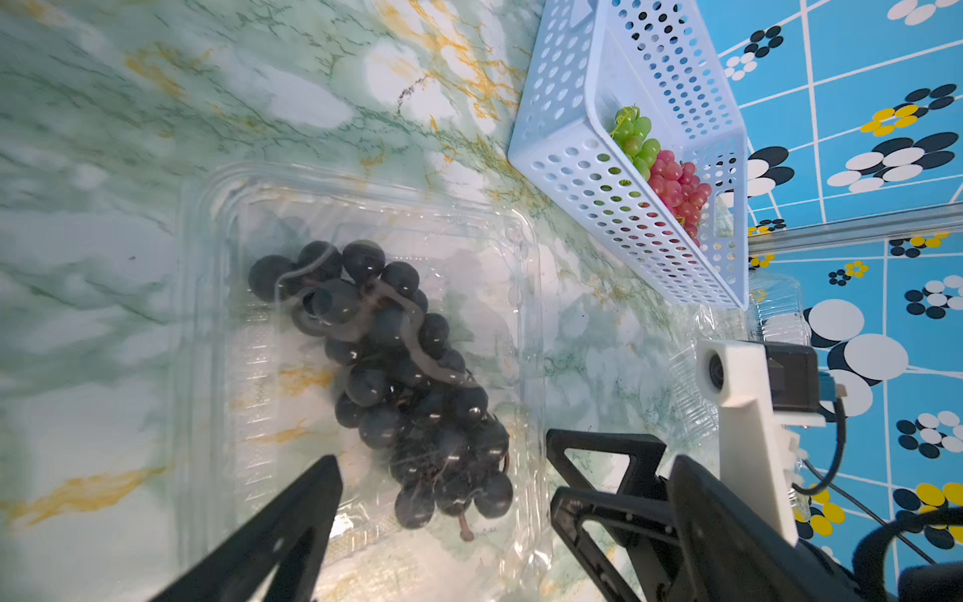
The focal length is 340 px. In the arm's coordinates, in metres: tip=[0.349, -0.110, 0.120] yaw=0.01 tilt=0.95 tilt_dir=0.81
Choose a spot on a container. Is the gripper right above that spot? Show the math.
Container: pixel (259, 383)
Spot straight below the gripper: (380, 426)
Error right in the image ≈ -0.041 m
Error up in the image ≈ 0.017 m
Image right, in the arm's axes = (cos(yaw), sin(yaw)) = (cos(0.01), sin(0.01)) = (1.000, 0.010)
Image up, in the arm's axes = (-sin(yaw), cos(yaw)) = (-0.010, 1.000)
Move = error right × image right + error up × image up = -0.041 × (1.000, 0.010) + 0.017 × (-0.010, 1.000) = (-0.041, 0.017) m
Target = tip + move = (0.349, -0.110) + (-0.041, 0.017) = (0.308, -0.093) m
Length of the move = √((-0.041)² + 0.017²) = 0.044 m
Lined up (within 0.02 m)? 0.044 ≥ 0.02, so no
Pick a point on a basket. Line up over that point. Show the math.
Basket: pixel (620, 53)
Spot straight below the gripper: (380, 426)
Error right in the image ≈ 0.272 m
Error up in the image ≈ 0.340 m
Image right, in the arm's axes = (cos(yaw), sin(yaw)) = (cos(0.01), sin(0.01)) = (1.000, 0.010)
Image up, in the arm's axes = (-sin(yaw), cos(yaw)) = (-0.010, 1.000)
Move = error right × image right + error up × image up = 0.272 × (1.000, 0.010) + 0.340 × (-0.010, 1.000) = (0.269, 0.343) m
Target = tip + move = (0.349, -0.110) + (0.269, 0.343) = (0.618, 0.233) m
Length of the move = √(0.269² + 0.343²) = 0.436 m
Lined up already (within 0.02 m)? 0.436 ≥ 0.02, so no
